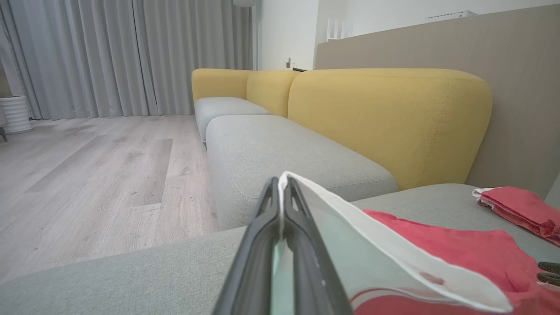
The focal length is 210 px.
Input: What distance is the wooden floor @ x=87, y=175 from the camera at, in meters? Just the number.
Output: 1.293
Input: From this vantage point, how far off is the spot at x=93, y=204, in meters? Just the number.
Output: 1.013
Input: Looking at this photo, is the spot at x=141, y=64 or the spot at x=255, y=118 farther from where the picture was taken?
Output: spot at x=141, y=64
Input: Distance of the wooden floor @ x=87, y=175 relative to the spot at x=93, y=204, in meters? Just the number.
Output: 0.426
